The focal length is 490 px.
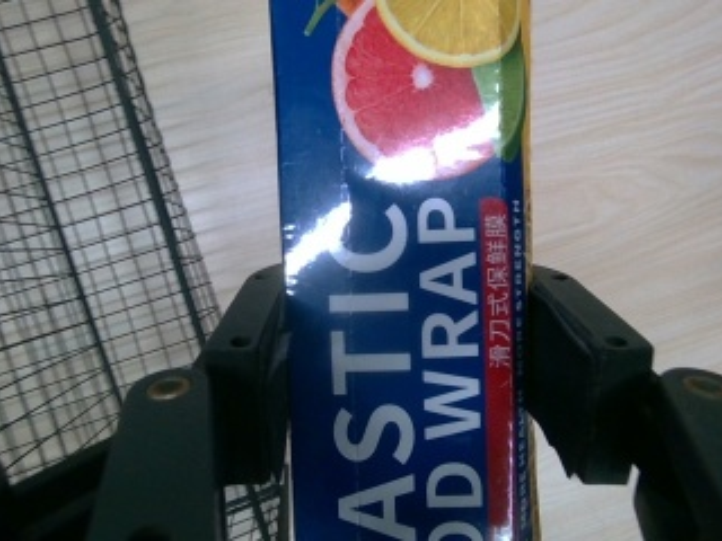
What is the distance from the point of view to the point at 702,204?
1.129 ft

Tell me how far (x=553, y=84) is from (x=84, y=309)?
1.071 ft

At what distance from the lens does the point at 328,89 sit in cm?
8.2

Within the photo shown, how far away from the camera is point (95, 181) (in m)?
0.282

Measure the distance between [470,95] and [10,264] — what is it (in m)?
0.295

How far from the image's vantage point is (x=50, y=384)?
284mm

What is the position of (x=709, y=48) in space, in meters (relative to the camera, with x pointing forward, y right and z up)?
(0.340, 0.243, 0.155)

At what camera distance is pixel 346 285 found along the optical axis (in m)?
0.084

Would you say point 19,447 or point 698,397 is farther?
point 19,447

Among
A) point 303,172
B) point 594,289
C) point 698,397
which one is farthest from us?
point 594,289

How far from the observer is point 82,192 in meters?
0.282

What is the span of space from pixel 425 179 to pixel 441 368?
0.106 feet

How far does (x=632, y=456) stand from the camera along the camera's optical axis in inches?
2.86

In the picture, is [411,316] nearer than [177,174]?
Yes

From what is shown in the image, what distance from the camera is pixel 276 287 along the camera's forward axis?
0.090 metres

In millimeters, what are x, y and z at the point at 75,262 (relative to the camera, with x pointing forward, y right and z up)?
(283, -166, 5)

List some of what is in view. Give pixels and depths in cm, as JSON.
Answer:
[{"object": "plastic wrap box", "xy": [400, 260], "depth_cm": 8.3}]
